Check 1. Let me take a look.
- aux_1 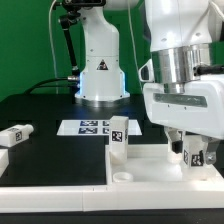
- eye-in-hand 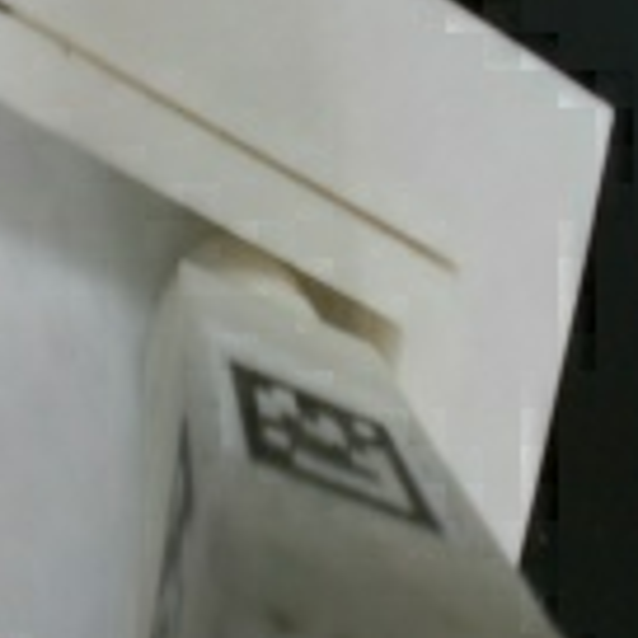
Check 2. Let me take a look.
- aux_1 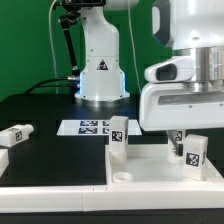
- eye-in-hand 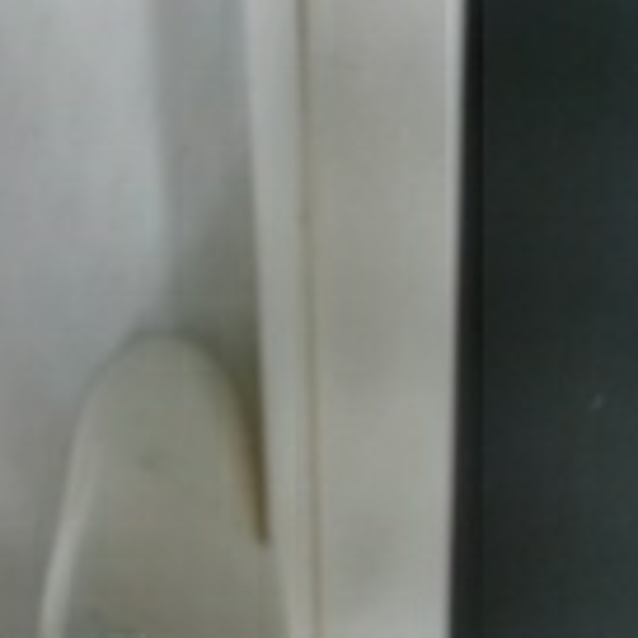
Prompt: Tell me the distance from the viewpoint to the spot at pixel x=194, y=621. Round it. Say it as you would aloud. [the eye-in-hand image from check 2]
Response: Nine centimetres.

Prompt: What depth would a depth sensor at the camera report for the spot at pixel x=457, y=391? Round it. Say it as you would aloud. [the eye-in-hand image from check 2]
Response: Fifteen centimetres.

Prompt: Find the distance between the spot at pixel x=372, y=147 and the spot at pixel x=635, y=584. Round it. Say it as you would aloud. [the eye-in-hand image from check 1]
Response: Nine centimetres.

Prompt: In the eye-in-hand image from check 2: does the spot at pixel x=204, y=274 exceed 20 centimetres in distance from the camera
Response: No.

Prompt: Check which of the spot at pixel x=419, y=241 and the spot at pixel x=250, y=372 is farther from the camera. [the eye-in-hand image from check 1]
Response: The spot at pixel x=419, y=241.

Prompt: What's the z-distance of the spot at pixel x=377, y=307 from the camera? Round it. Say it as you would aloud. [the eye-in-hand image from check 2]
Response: Eleven centimetres.

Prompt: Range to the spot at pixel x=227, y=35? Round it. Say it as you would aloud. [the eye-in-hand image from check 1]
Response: Eleven centimetres.

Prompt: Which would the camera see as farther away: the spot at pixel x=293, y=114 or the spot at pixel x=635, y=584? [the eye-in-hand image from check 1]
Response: The spot at pixel x=635, y=584.

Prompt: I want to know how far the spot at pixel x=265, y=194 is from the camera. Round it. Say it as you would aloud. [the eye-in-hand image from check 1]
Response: Eleven centimetres.

